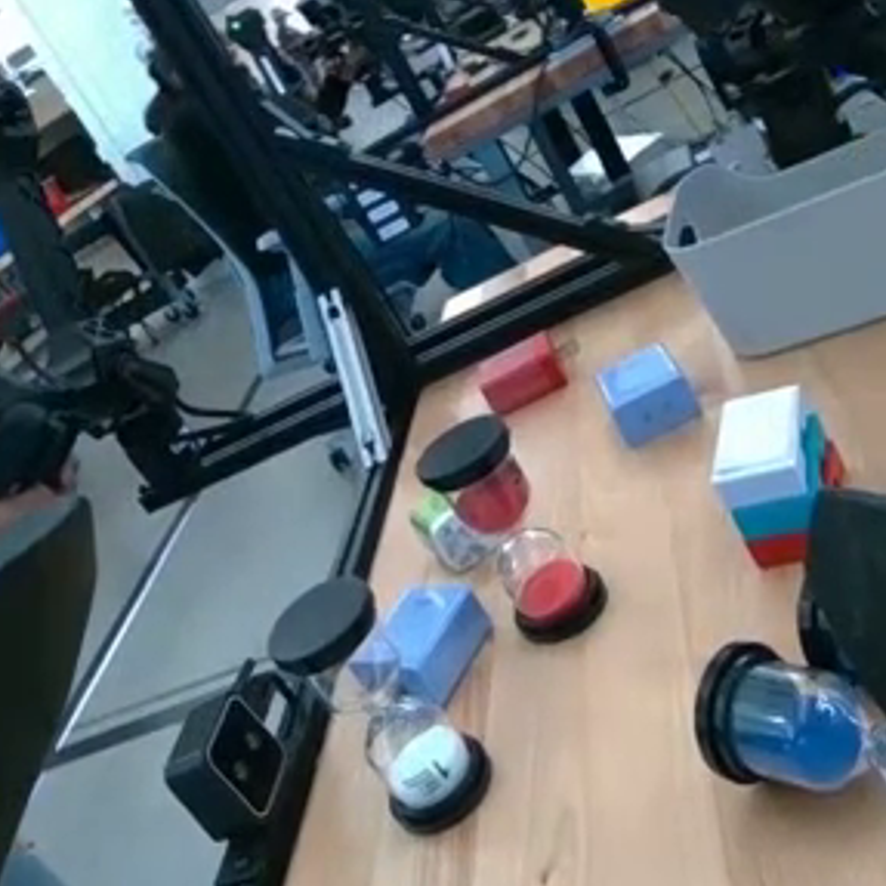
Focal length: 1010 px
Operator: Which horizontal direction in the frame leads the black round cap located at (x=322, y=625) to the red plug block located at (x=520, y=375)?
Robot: right
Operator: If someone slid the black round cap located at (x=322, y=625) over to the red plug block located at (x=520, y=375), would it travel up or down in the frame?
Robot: up
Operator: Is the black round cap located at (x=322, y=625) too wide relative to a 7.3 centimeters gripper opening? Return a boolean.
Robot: false
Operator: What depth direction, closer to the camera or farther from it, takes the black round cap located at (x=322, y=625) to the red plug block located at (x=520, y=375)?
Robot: farther
